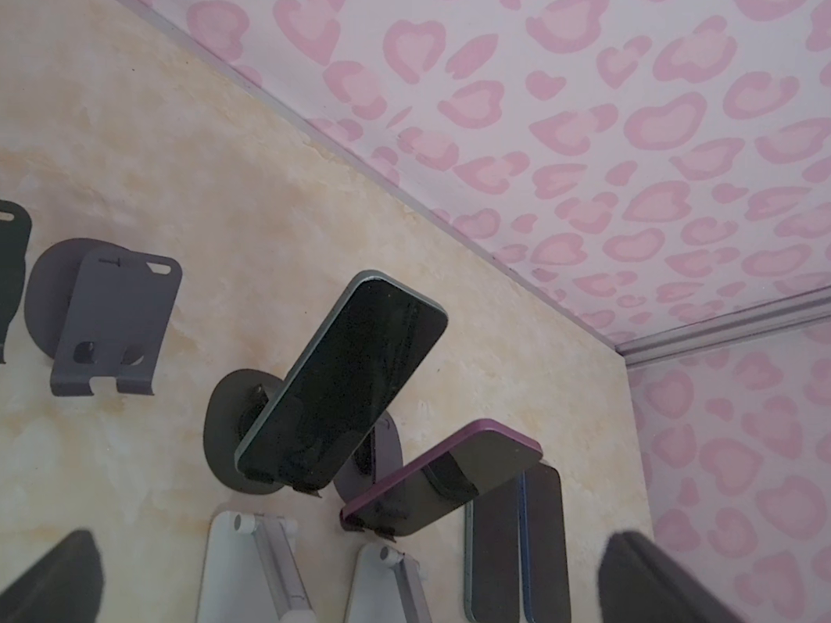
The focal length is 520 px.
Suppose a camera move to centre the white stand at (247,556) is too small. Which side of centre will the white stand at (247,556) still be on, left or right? left
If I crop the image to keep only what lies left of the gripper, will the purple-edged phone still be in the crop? no
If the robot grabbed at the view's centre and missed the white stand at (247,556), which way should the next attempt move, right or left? left
